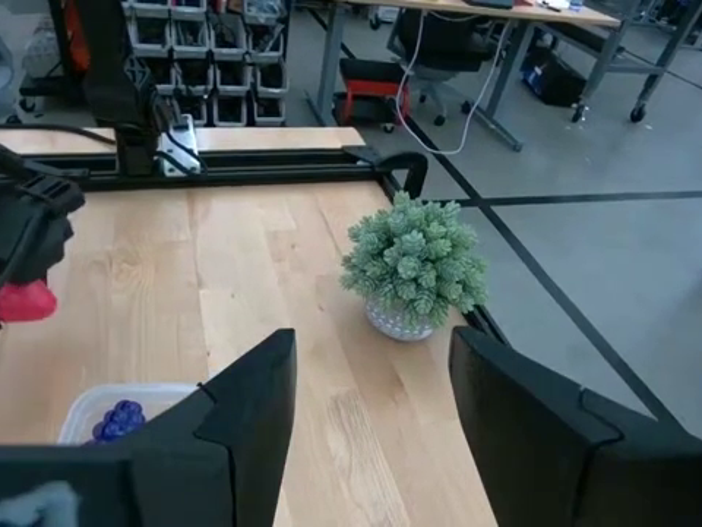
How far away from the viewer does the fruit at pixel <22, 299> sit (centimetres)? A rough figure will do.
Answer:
36
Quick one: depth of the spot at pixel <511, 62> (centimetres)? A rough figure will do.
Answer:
296
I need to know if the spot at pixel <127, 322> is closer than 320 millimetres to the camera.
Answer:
No.
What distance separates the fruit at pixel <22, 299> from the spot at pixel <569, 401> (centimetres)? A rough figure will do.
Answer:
41
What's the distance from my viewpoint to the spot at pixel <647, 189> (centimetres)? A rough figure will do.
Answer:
281
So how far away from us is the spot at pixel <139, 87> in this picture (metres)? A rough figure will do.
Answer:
0.56
